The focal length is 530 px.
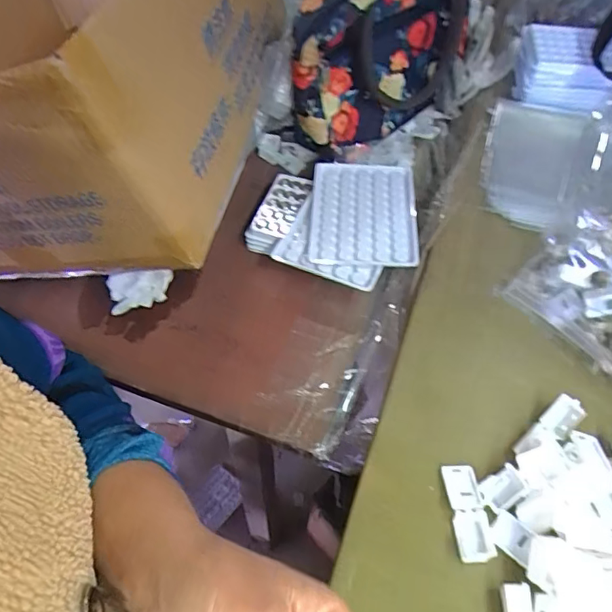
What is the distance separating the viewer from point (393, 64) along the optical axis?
53.8 centimetres

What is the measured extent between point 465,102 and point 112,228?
17.16 inches

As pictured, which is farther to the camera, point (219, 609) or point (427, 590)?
point (427, 590)

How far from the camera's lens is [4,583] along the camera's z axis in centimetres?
22.9

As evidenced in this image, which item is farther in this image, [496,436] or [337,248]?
[337,248]

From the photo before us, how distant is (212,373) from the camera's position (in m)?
0.426

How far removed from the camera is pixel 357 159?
20.67 inches

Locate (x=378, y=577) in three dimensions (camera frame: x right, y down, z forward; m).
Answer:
(0.042, 0.155, 0.302)

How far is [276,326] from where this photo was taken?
1.499 feet

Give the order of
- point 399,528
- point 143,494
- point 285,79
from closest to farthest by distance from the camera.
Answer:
point 143,494 < point 399,528 < point 285,79

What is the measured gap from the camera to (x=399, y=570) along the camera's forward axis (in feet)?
0.997

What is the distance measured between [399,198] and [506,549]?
1.024 feet

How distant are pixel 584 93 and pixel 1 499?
0.626 metres

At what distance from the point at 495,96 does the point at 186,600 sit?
57.2 cm

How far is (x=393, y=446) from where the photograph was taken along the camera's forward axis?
0.350m

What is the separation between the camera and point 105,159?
32.2 cm

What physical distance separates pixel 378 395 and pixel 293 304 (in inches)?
4.54

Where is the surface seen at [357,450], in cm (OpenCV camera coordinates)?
(3.8, 10.7, 39.2)

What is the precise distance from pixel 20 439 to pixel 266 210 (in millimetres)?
316

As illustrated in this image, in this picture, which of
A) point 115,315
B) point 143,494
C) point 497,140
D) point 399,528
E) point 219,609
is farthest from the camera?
point 497,140

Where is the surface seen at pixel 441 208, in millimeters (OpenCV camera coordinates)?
(123, -88, 481)

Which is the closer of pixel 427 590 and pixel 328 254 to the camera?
pixel 427 590

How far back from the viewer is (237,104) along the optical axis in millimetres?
454
